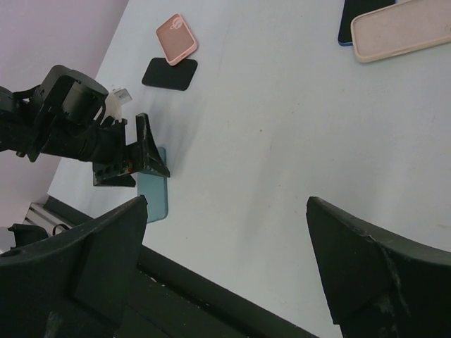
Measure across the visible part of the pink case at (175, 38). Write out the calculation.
True size: about 8.0 cm
Edges: (161, 47), (190, 30)
Size in the image = sqrt((190 - 161)^2 + (47 - 30)^2) = 34 px
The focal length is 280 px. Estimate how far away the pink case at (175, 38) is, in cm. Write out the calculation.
Depth = focal length * true size / size in the image = 280 * 8.0 / 34 = 65.9 cm
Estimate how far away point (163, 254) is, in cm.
47.6
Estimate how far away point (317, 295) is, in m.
0.335
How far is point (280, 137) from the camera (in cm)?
42.3
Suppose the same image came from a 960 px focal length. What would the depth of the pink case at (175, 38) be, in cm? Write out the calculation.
Depth = focal length * true size / size in the image = 960 * 8.0 / 34 = 225.9 cm
